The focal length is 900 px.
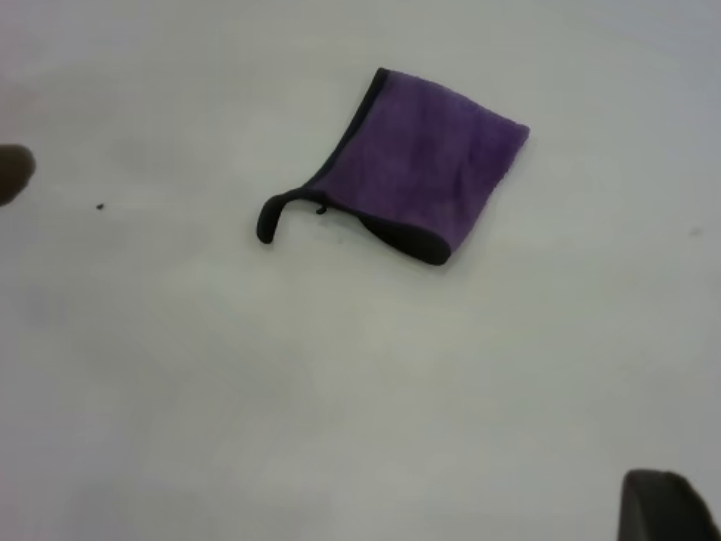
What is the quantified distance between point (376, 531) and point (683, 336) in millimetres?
212

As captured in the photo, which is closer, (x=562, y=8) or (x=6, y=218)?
(x=6, y=218)

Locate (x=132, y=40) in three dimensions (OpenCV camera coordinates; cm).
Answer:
(-15.8, -15.9, 63.5)

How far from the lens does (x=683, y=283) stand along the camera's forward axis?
0.539m

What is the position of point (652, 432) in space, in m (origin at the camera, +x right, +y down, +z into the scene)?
(0.161, 0.089, 0.491)

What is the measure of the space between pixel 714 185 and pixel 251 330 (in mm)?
308

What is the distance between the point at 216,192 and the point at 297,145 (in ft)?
0.205

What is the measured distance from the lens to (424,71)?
62.2 cm

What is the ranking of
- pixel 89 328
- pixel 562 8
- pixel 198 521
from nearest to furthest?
pixel 198 521 → pixel 89 328 → pixel 562 8

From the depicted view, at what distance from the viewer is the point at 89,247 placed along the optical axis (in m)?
0.550

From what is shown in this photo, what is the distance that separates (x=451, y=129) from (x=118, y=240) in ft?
0.729

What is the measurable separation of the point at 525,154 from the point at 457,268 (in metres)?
0.099

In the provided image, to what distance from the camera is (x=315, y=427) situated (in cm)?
49.2

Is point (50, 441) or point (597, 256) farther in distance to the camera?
point (597, 256)

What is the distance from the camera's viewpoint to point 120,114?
0.602m

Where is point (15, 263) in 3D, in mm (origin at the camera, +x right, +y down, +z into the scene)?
(-204, -4, 544)

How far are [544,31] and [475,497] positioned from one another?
1.125ft

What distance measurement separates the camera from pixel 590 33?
0.641 meters

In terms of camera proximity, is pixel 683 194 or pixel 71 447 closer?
pixel 71 447

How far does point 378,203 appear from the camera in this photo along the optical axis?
0.561 metres

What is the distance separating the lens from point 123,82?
61.6 cm

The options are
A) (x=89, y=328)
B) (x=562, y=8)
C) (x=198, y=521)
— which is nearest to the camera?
(x=198, y=521)

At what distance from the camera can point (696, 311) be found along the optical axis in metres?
0.529
